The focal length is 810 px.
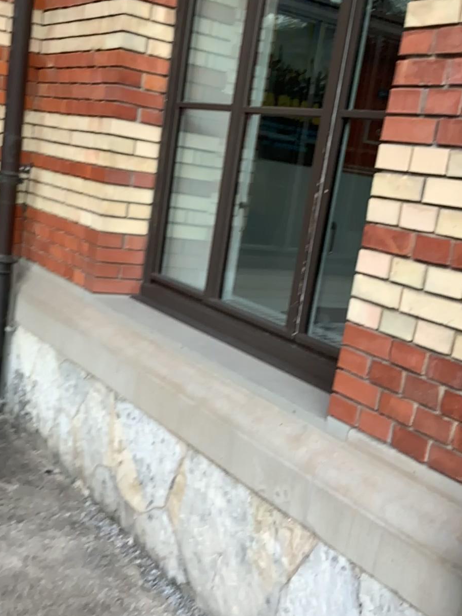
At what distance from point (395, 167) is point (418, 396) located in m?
0.61

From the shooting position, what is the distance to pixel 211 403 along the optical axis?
2.77m

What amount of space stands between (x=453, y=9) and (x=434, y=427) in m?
1.03

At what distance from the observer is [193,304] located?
3.52 m

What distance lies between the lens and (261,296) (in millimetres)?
3232

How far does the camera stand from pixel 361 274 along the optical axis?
7.41 ft

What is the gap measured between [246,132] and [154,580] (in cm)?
174

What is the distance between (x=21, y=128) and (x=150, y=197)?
105 cm

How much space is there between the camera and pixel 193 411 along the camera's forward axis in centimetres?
285

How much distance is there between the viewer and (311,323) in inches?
115

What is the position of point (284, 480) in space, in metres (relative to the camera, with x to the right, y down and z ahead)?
(0.16, 0.51, 2.38)

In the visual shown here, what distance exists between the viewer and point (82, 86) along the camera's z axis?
3996 millimetres

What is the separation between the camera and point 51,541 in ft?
10.0

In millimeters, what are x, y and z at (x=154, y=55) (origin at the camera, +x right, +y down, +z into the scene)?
(-332, -1096, 3604)

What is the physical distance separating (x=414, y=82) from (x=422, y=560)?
1.21 metres

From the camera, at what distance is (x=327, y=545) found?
2224 millimetres

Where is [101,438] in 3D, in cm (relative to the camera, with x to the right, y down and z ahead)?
(-56, 56, 348)

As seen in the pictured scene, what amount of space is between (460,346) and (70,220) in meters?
2.57
